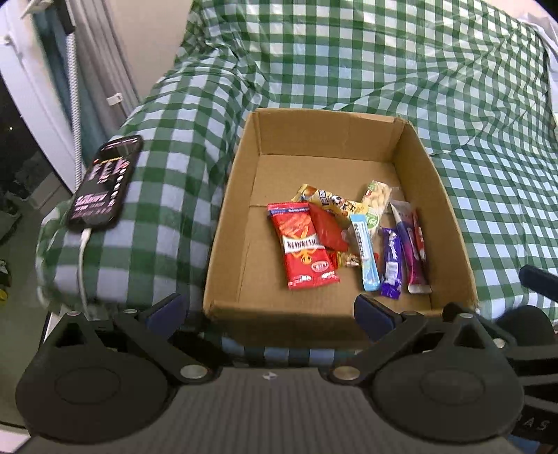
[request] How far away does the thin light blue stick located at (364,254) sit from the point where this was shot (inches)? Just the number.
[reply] 12.3
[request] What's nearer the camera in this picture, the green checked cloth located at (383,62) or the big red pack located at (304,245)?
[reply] big red pack
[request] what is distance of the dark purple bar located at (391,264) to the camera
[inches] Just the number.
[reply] 12.0
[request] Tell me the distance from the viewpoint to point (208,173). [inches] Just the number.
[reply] 14.1
